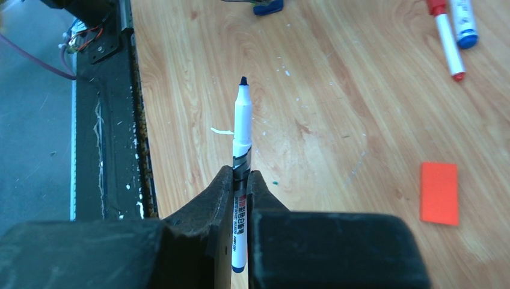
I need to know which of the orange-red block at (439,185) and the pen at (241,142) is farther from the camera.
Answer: My answer is the orange-red block.
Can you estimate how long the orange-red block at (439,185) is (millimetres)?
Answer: Around 49 millimetres, longest side.
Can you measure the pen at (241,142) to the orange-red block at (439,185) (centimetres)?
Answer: Around 18.7 centimetres.
